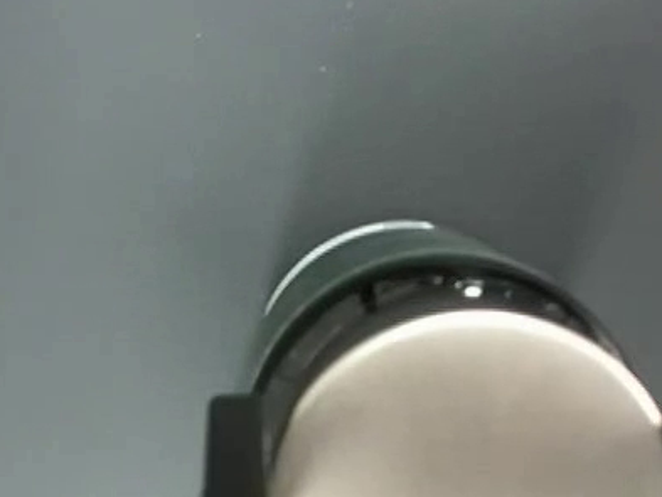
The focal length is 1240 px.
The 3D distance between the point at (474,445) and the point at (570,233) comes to 12.4 cm.
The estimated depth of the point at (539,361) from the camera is 16.2 cm.
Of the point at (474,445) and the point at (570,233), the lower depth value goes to the point at (474,445).
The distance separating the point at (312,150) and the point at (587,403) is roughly 12.7 cm.
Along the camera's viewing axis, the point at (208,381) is 28.1 cm out.
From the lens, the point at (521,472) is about 16.3 cm away.
